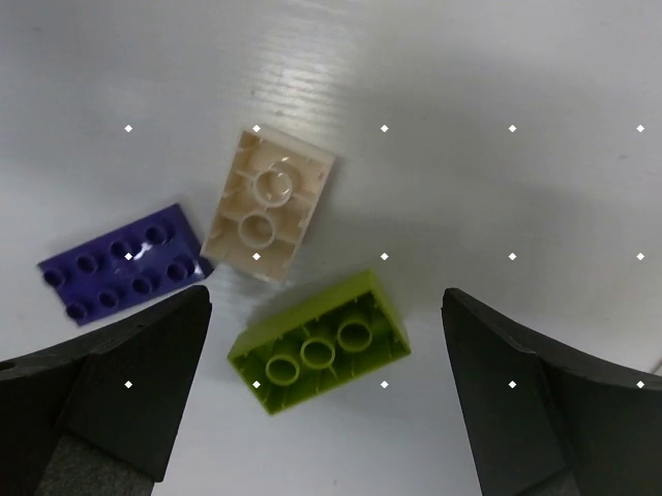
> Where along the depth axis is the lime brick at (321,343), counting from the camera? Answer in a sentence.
The lime brick at (321,343) appears at a camera distance of 0.161 meters.
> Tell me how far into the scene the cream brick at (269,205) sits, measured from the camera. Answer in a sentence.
In this image, the depth of the cream brick at (269,205) is roughly 0.138 meters.
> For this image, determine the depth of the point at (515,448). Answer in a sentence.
The range from the camera to the point at (515,448) is 0.088 meters.
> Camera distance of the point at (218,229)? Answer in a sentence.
The point at (218,229) appears at a camera distance of 0.143 meters.
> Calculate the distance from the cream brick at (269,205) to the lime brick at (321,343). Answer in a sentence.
The distance separating the cream brick at (269,205) and the lime brick at (321,343) is roughly 0.060 meters.
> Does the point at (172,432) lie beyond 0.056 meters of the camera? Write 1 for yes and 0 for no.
1
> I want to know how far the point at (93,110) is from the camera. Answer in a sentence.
The point at (93,110) has a depth from the camera of 0.150 meters.
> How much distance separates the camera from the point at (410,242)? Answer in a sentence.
The camera depth at the point at (410,242) is 0.160 meters.
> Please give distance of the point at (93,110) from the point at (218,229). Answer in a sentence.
The real-world distance between the point at (93,110) and the point at (218,229) is approximately 0.067 meters.
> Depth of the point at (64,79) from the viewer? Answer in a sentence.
Relative to the camera, the point at (64,79) sits at a depth of 0.147 meters.
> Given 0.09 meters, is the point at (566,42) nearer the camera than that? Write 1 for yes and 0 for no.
0
